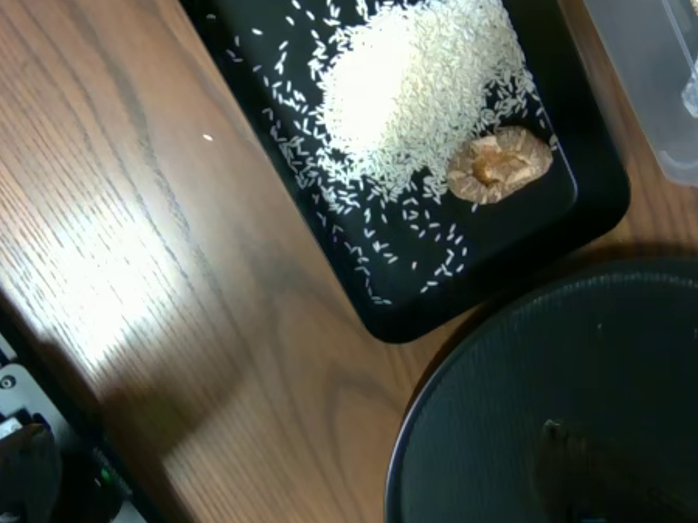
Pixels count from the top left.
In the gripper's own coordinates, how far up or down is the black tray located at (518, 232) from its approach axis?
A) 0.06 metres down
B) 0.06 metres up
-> A
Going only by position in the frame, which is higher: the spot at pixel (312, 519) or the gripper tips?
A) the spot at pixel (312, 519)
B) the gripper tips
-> B
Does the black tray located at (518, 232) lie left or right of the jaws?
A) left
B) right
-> B
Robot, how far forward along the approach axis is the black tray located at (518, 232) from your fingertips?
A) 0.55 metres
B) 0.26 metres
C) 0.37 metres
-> B
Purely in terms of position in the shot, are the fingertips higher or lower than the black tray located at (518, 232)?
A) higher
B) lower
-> B
